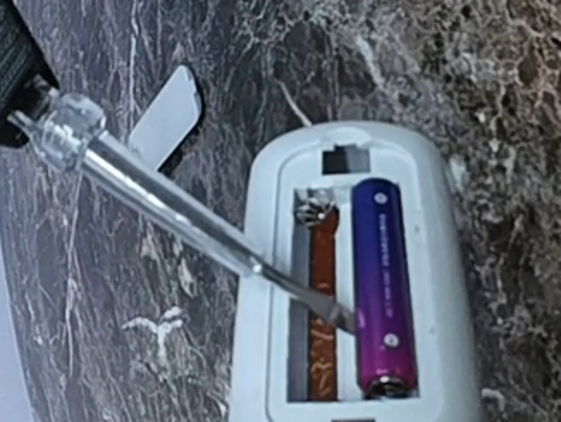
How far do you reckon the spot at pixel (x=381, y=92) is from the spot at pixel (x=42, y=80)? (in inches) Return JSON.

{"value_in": 4}

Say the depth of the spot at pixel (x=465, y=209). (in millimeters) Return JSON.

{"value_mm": 138}

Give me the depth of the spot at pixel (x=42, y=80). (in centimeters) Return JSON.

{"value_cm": 9}

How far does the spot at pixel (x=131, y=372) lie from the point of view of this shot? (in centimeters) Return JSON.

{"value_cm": 30}

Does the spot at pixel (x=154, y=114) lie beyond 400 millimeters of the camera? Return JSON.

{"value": false}

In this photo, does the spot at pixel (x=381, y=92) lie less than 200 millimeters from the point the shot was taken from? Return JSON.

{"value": true}

